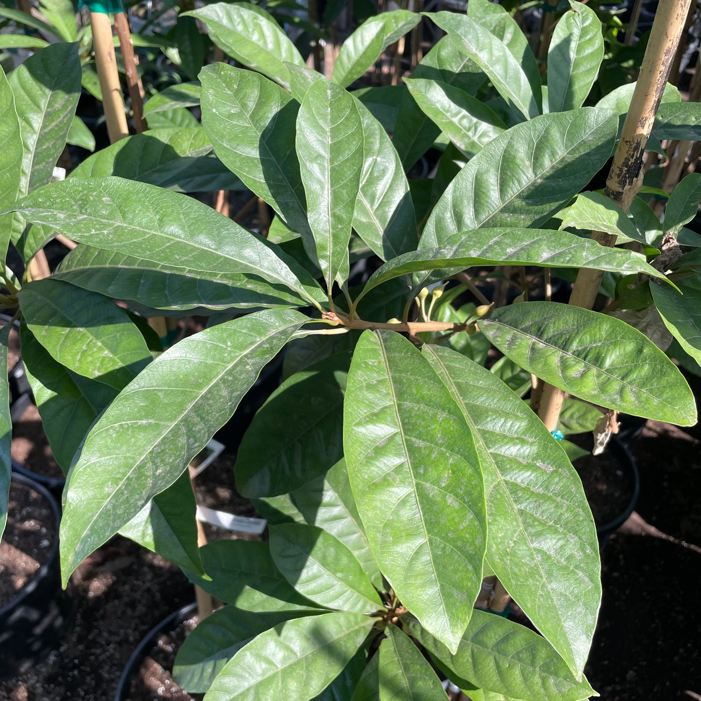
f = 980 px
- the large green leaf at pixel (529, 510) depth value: 522 mm.
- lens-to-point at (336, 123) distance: 577 mm.
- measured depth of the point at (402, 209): 621 mm.
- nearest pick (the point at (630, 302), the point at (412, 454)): The point at (412, 454).
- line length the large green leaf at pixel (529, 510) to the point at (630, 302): 159 mm.
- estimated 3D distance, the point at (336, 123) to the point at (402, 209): 75 mm.
